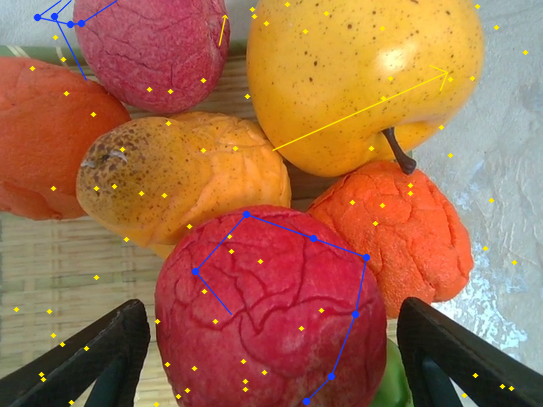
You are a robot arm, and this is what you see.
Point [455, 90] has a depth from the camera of 9.6 cm.
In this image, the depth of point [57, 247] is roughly 16.0 cm.
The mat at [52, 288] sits 15.8 cm from the camera.
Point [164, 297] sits 8.3 cm from the camera.
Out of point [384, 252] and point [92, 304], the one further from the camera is point [92, 304].
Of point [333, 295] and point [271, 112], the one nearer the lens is point [333, 295].
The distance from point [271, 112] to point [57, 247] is 12.7 cm.
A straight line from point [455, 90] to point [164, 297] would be 9.9 cm long.
